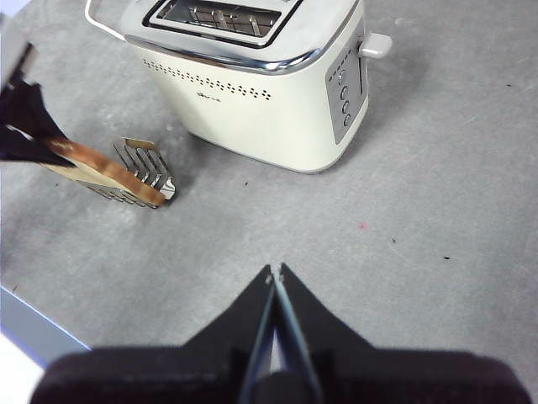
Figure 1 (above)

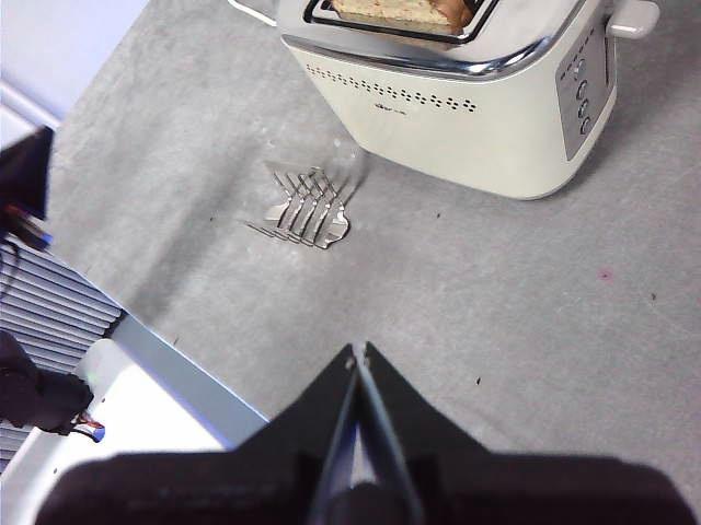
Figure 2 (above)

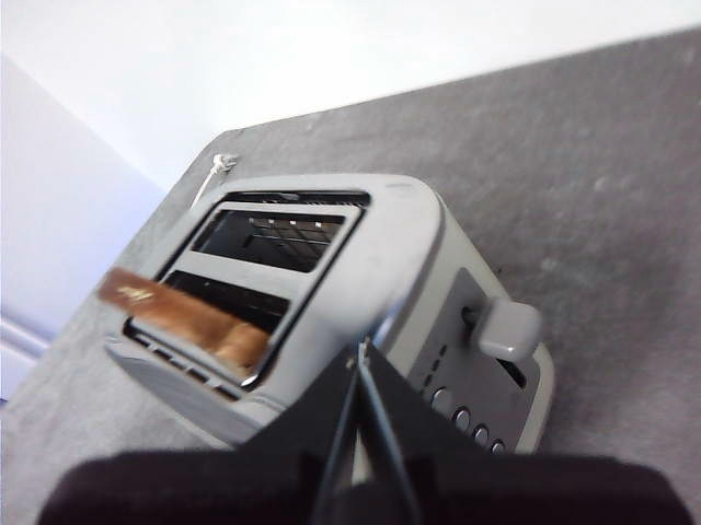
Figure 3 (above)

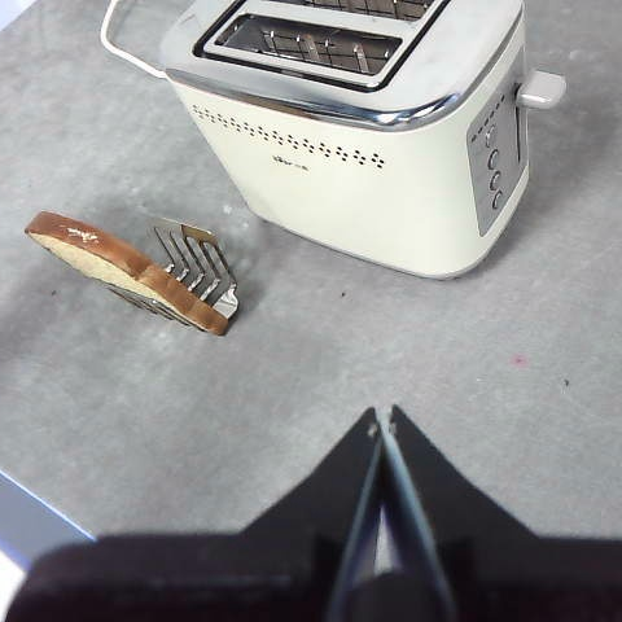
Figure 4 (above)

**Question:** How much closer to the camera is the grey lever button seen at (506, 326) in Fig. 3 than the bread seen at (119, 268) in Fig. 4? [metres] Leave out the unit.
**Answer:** 0.163

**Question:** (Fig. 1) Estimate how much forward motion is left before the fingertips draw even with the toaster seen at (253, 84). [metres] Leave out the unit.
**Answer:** 0.253

